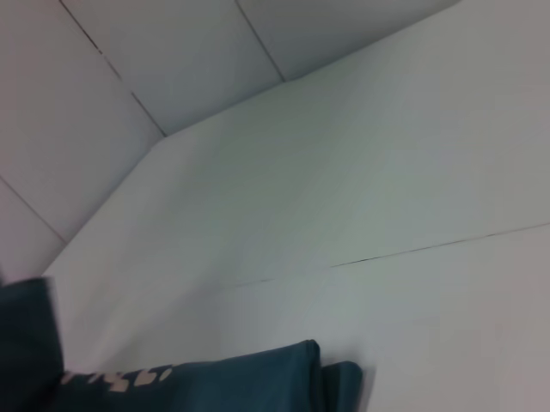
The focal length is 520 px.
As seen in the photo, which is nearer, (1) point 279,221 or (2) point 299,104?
(1) point 279,221

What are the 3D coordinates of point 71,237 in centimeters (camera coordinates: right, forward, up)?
(-41.6, 105.0, -5.9)

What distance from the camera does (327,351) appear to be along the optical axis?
0.40 metres

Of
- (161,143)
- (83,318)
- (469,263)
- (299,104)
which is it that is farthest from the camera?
(161,143)

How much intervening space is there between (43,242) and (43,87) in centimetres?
31.4

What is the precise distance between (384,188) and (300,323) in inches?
6.99

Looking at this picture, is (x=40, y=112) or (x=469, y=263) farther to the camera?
(x=40, y=112)

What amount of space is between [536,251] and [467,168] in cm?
13.6

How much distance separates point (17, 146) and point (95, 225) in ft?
0.67

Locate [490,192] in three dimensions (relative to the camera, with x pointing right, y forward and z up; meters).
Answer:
(0.179, 0.447, 0.013)

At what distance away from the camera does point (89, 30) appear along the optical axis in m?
1.14

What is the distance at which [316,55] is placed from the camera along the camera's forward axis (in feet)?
3.25

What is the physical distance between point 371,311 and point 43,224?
0.80m

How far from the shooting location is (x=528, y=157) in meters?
0.46

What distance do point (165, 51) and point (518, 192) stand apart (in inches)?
34.46

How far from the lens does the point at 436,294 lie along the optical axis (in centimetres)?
38.8

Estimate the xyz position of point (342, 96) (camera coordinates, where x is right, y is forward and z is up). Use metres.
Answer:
(0.098, 0.815, 0.174)

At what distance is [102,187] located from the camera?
3.700ft

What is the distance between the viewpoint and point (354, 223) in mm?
523

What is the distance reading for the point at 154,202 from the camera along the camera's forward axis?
0.93m

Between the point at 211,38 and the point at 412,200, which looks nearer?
the point at 412,200

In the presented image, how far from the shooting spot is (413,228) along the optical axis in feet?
1.53

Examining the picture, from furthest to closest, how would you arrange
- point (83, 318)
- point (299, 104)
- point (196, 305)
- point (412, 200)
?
point (299, 104) > point (83, 318) > point (196, 305) > point (412, 200)
